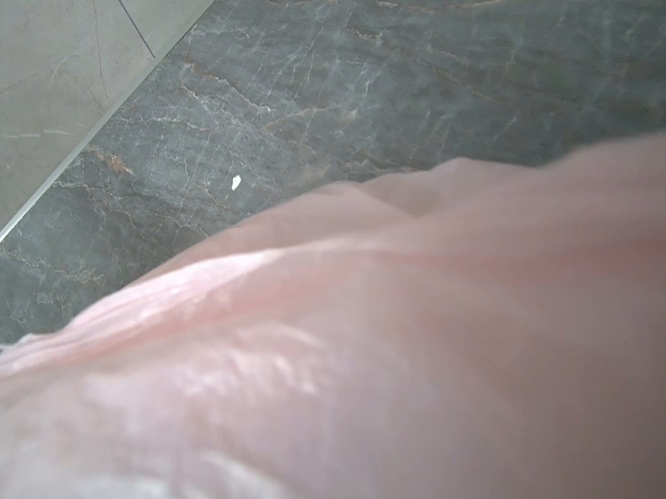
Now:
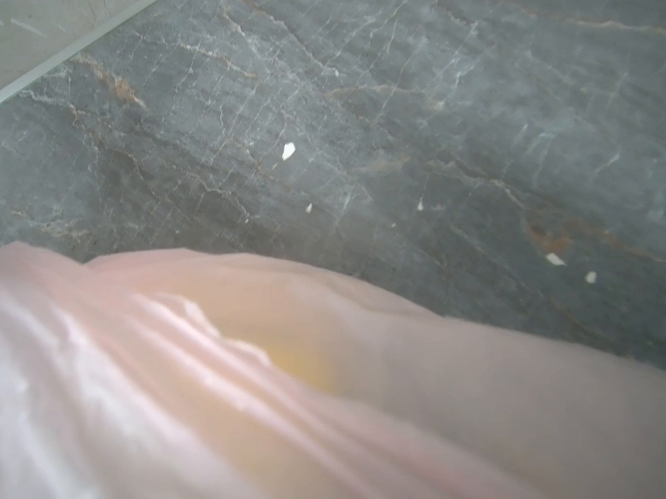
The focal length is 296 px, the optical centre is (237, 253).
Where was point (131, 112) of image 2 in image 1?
[124, 180]
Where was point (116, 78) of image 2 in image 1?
[113, 157]
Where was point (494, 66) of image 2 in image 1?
[398, 67]
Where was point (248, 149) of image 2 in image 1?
[207, 188]
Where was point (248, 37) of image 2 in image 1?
[201, 99]
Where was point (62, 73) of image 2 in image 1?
[78, 163]
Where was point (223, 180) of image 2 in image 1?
[190, 216]
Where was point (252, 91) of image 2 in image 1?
[206, 142]
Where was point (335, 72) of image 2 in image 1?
[267, 109]
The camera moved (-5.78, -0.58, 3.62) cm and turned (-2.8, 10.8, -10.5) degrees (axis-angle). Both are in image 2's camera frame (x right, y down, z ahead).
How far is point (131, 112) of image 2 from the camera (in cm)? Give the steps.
Match in image 1: (124, 180)
Lens distortion: small, but non-square pixels can throw off triangulation
Estimated depth ≈ 18.3 cm
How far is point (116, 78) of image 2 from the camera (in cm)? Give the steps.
Match in image 1: (113, 157)
Lens distortion: small, but non-square pixels can throw off triangulation
Estimated depth ≈ 19.3 cm
